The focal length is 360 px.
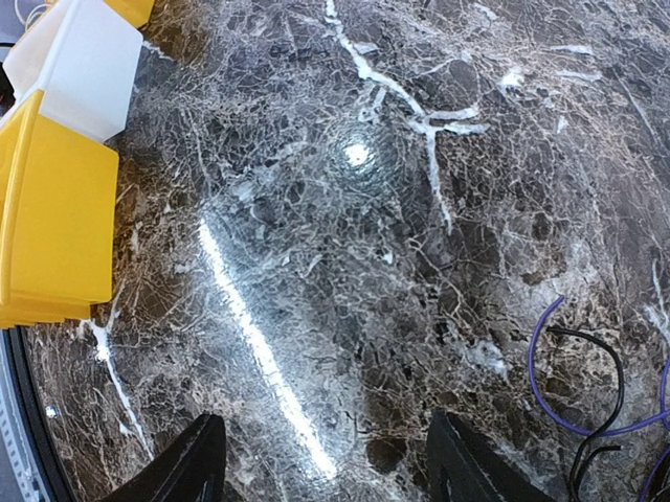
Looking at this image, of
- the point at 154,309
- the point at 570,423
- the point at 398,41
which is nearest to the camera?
the point at 570,423

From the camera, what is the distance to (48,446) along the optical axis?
0.200 meters

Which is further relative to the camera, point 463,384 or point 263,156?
point 263,156

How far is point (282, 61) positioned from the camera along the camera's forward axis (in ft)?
0.588

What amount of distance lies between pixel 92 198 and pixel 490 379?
0.228 metres

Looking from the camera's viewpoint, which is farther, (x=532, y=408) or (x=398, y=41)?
(x=398, y=41)

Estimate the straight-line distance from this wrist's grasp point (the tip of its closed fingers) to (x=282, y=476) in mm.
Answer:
67

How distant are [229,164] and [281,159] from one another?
3.0cm

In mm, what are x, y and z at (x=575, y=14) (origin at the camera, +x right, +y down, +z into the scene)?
(130, -123, 126)

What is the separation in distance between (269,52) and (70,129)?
0.132 metres

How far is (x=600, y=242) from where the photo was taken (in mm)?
111

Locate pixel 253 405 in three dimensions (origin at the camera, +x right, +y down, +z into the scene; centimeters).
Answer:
(-3.2, 6.8, 14.8)

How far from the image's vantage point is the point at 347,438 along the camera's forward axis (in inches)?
5.18

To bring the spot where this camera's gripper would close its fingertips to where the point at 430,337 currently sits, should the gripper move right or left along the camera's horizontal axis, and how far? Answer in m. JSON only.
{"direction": "right", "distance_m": 0.039}

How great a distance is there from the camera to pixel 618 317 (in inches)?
4.08

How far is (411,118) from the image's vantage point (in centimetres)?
14.7

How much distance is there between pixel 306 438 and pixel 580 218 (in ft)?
0.470

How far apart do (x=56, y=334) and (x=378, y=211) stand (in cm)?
24.5

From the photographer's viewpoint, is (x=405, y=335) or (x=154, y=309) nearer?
(x=405, y=335)

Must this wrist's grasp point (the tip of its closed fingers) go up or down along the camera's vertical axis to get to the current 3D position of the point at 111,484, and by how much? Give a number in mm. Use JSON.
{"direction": "down", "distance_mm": 100}

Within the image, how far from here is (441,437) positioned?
0.088m

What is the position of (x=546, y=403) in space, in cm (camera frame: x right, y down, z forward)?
(8.3, 5.6, 10.8)

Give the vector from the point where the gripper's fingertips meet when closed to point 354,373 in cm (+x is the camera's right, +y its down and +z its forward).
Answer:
(1.1, -0.4, 4.2)

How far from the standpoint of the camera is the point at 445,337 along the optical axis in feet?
0.416

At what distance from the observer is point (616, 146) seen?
0.370 feet

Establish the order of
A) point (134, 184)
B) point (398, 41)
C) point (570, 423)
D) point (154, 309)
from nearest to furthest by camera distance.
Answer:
point (570, 423) → point (398, 41) → point (154, 309) → point (134, 184)

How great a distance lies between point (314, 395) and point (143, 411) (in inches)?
4.15
